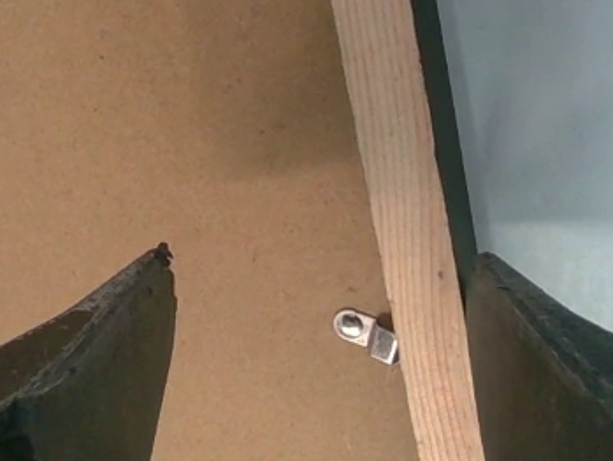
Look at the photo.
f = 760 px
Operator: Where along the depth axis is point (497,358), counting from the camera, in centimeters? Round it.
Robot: 12 cm
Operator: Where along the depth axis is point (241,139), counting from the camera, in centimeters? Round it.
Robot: 17 cm
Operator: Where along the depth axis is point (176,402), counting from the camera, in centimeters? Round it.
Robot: 20 cm
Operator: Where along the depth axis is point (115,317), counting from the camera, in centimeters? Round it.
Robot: 11 cm
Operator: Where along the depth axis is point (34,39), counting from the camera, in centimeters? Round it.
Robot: 18 cm
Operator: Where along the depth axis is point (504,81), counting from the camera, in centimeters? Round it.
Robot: 15 cm
